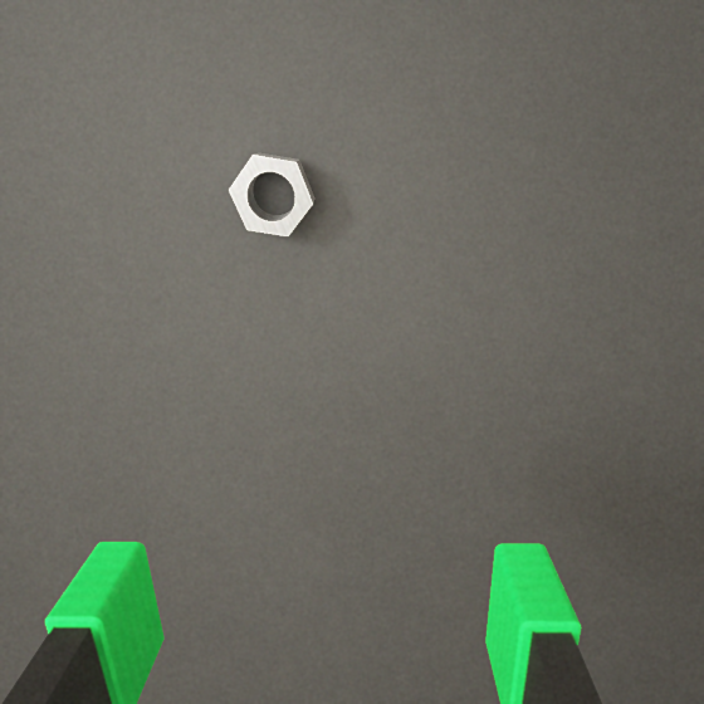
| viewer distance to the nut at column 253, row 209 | 18.3 centimeters. |
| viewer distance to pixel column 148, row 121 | 18.1 centimeters. |
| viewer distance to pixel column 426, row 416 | 23.2 centimeters. |
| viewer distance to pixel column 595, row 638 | 29.5 centimeters. |
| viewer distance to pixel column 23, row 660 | 29.6 centimeters. |
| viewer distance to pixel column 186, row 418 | 23.1 centimeters. |
